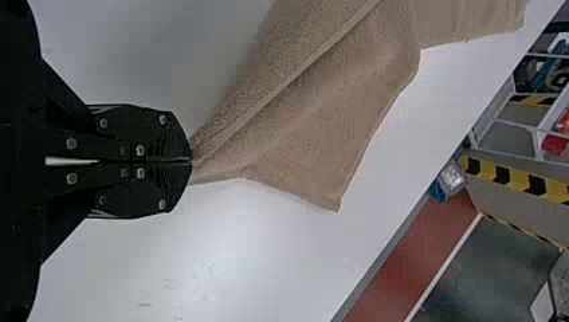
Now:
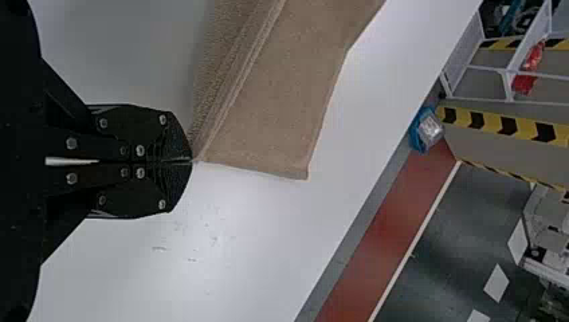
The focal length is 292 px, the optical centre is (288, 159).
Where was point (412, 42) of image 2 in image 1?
[436, 110]
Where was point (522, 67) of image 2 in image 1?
[555, 128]
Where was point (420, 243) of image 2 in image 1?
[432, 296]
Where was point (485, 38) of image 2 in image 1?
[516, 92]
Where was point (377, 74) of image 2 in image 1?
[396, 140]
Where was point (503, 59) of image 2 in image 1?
[535, 117]
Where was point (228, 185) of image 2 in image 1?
[229, 245]
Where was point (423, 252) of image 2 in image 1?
[435, 306]
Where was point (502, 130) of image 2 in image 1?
[529, 189]
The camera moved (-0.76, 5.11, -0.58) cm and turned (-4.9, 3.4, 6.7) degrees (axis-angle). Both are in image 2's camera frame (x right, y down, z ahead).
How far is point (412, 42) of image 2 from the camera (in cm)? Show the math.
Match in image 1: (436, 110)
Lens distortion: small
With the camera's turn undone = (436, 110) rotated by (4.9, -3.4, -6.7) degrees = (410, 70)
Disparity in y = 70 - 42 = 28 px
Pixels from centre = 70 - 159 = -89 px
Depth = (focal length × move down - pixels from centre × move ahead) / disparity = (292 × 5.11 - (-89) × (-0.58)) / 28 = (1492.12 - 51.62) / 28 = 1440.5 / 28 = 51.4 cm
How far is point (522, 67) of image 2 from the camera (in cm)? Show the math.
Match in image 1: (555, 128)
Lens distortion: small
With the camera's turn undone = (555, 128) rotated by (4.9, -3.4, -6.7) degrees = (522, 76)
Disparity in y = 76 - 67 = 9 px, too small to triangulate
Depth by eye ≈ 172.6 cm
